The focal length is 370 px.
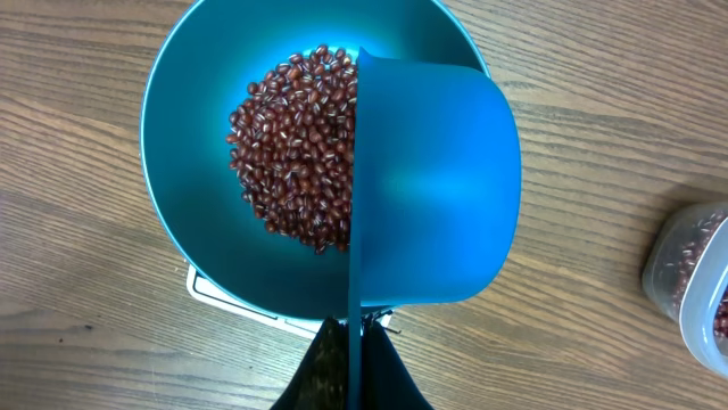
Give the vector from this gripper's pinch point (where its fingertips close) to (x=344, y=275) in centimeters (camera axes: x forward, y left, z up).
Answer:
(12.2, 1.0, -0.7)

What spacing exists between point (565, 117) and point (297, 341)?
262mm

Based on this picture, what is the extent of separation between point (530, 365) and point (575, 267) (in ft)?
0.283

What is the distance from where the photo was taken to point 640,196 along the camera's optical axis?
0.873 feet

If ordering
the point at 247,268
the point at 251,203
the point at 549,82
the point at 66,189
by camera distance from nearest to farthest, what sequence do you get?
the point at 247,268
the point at 251,203
the point at 549,82
the point at 66,189

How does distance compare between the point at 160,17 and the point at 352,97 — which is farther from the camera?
the point at 160,17

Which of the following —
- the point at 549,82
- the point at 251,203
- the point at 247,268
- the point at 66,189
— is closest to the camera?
the point at 247,268

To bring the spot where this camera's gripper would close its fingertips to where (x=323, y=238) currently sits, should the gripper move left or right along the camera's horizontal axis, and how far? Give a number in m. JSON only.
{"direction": "left", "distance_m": 0.022}

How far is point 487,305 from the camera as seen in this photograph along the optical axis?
0.285m

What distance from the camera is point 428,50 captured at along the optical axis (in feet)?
0.619

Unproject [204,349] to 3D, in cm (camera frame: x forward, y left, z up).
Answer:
(30.0, 12.8, -11.9)

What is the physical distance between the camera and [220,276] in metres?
0.185

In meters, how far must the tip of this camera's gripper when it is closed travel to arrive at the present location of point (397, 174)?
0.044

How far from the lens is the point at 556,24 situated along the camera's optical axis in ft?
0.819

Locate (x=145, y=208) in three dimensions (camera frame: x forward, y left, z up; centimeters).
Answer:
(28.1, 16.5, -0.4)

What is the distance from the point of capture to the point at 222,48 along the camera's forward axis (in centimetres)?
18.8

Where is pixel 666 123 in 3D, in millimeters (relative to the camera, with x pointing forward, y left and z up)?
(257, -215, 56)

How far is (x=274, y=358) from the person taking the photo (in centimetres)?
29.9

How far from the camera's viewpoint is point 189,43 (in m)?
0.169

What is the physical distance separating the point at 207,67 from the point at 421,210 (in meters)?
0.148

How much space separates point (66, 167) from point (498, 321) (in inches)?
13.86

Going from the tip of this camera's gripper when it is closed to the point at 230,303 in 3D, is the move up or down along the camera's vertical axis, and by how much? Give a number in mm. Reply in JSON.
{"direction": "down", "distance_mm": 40}

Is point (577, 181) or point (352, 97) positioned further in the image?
point (577, 181)

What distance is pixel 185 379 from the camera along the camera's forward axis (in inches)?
12.02

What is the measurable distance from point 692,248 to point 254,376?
0.326 meters

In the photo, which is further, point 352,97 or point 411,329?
point 411,329

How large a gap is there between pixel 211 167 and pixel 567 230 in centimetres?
25.1
